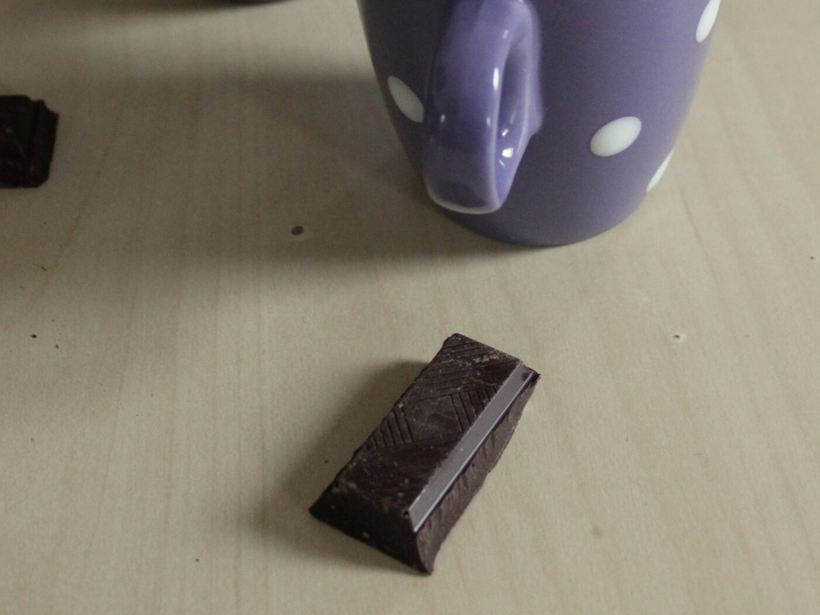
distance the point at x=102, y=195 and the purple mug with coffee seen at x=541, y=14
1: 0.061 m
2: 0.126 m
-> 2: 0.126 m
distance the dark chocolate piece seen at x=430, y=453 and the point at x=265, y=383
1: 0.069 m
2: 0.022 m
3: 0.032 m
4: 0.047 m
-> 4: 0.047 m
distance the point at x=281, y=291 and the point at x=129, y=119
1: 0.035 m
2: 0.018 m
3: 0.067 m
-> 3: 0.067 m
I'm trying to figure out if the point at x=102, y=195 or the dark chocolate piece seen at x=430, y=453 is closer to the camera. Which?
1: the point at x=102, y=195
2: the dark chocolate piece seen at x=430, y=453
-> 2: the dark chocolate piece seen at x=430, y=453
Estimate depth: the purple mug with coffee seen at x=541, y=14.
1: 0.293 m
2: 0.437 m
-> 2: 0.437 m
